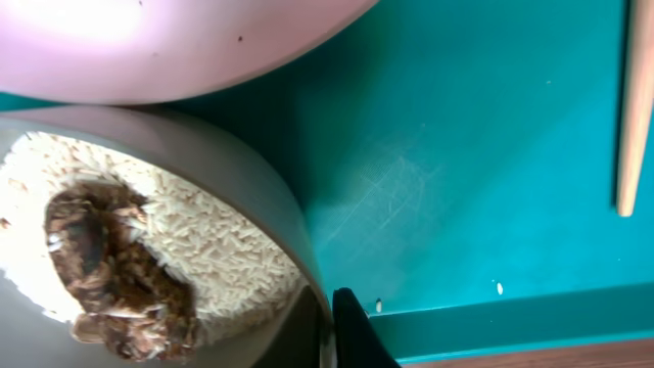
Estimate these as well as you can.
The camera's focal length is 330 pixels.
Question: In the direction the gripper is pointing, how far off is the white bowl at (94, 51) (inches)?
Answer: 0.5 in.

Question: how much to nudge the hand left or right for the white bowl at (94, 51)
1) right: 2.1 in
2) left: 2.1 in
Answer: 2) left: 2.1 in

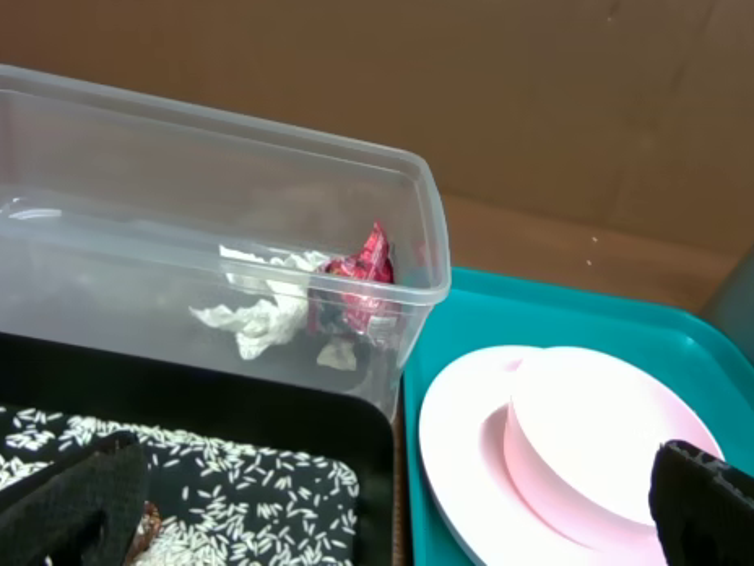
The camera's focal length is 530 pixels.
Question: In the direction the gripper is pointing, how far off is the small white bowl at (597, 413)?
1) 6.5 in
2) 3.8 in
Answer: 1) 6.5 in

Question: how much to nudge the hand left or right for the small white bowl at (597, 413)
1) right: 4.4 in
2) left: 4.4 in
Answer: 1) right: 4.4 in

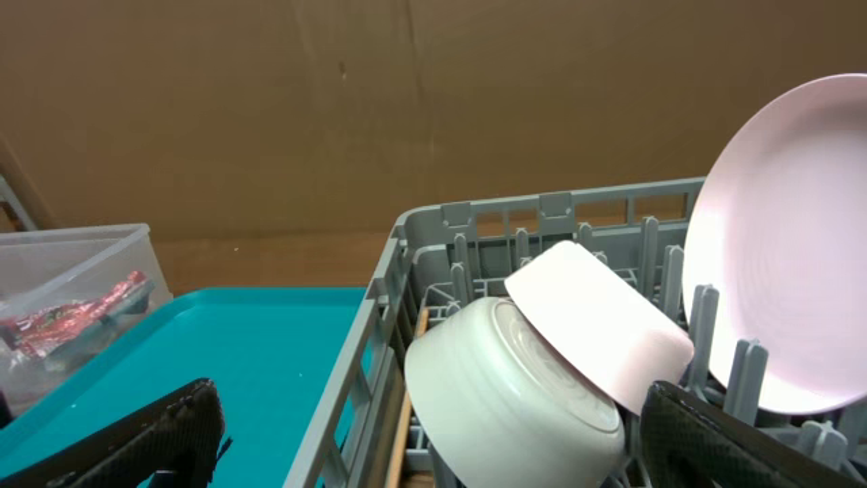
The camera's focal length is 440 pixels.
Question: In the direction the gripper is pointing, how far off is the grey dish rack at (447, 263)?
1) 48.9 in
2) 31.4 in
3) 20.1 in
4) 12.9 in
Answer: 4) 12.9 in

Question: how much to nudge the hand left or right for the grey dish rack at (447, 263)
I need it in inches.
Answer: Right: 0.6 in.

